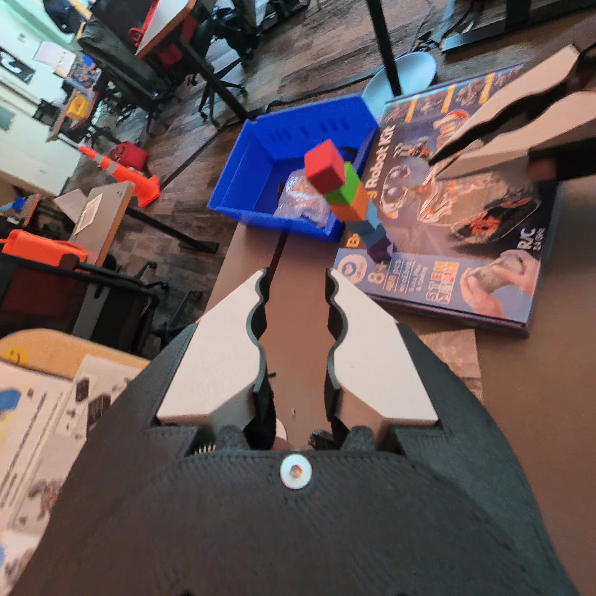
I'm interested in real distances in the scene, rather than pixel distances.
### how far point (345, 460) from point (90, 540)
4.5 cm.

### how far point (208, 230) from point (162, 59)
142.4 cm.

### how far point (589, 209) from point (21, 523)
68.6 cm.

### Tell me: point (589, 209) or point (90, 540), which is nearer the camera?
Point (90, 540).

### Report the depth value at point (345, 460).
5.1 cm.

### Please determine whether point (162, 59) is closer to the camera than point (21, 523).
No.

